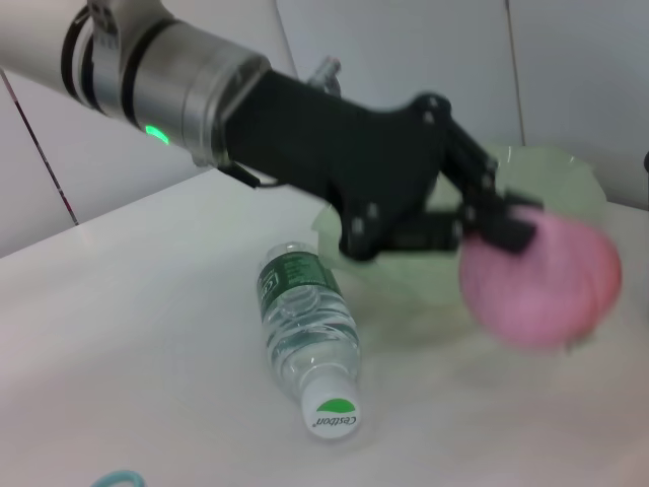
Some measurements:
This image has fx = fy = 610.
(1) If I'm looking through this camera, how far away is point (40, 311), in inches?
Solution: About 24.1 inches.
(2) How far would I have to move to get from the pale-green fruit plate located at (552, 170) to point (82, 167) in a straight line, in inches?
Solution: My estimate is 23.7 inches.
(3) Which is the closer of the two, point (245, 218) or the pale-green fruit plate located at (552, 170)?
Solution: The nearer one is the pale-green fruit plate located at (552, 170).
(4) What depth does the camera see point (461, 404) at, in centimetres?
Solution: Maybe 36.1 centimetres.
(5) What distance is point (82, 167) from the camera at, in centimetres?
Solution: Roughly 82.1 centimetres from the viewpoint.
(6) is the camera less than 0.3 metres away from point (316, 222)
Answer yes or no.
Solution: no
